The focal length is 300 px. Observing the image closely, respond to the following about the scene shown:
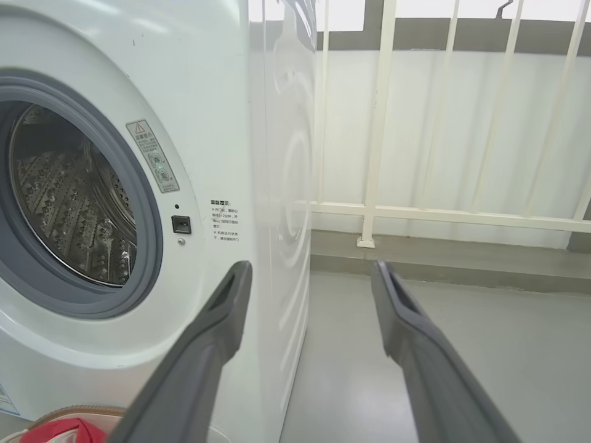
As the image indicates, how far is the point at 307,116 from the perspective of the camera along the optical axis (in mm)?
550

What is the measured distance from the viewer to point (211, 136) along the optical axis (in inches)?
11.50

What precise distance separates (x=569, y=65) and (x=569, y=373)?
902 millimetres

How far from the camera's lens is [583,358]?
727mm

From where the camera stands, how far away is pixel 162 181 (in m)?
0.339

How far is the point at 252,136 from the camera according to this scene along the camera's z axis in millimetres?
291

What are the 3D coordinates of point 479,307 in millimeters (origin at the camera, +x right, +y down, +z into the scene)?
(589, 279, 952)

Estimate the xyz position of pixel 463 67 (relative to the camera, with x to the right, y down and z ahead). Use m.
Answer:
(0.559, -0.514, 0.978)

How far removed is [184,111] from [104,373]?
16.15 inches

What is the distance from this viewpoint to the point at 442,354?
6.4 cm

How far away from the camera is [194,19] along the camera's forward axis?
0.259 meters

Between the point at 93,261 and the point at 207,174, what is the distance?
0.495 m

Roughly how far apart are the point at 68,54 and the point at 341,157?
91.9cm

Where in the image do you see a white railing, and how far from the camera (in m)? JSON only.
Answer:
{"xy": [462, 215], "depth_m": 1.085}

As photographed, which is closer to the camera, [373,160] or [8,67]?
[8,67]

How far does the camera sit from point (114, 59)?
0.283 m

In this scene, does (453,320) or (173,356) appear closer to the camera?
(173,356)

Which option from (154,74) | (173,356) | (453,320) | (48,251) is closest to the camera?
(173,356)
